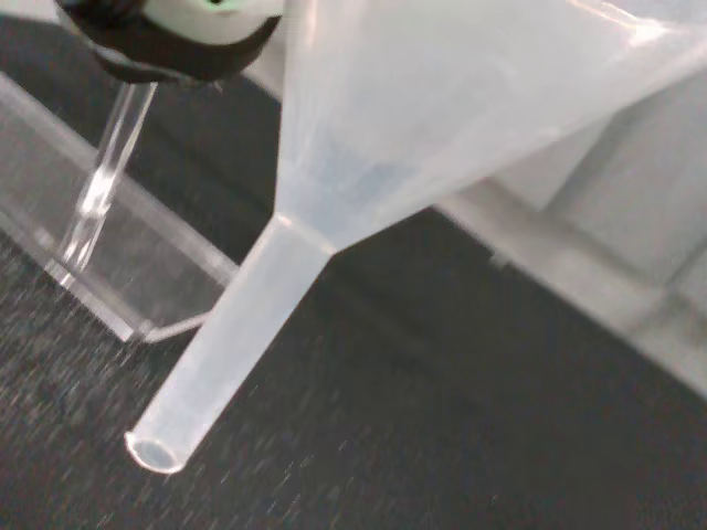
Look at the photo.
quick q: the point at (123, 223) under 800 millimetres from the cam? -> Yep
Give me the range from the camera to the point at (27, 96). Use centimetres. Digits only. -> 49.1
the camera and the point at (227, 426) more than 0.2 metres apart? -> Yep
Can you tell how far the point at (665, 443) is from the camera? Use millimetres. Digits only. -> 507
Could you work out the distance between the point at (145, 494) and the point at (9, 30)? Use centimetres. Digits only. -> 49.8
